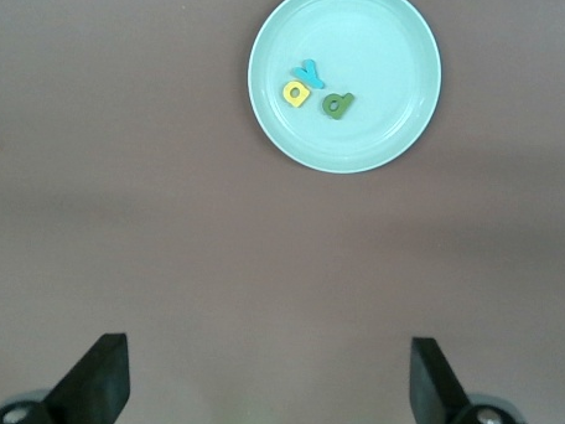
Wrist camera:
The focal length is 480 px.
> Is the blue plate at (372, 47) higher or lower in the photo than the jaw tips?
higher
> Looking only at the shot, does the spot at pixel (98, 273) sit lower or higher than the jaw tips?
higher
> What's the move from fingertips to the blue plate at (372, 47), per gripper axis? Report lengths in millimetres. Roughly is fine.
right: 84, up: 151, forward: 358
